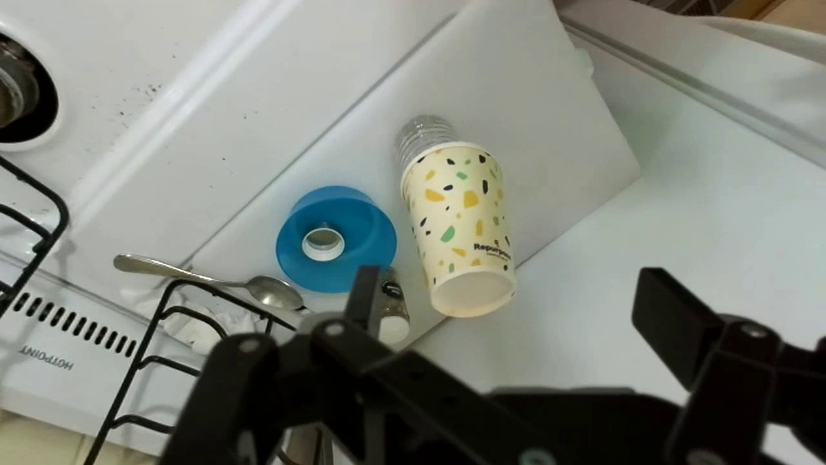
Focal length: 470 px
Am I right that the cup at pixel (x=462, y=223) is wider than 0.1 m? nope
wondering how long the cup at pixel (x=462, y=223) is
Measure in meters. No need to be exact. approx. 0.14 m
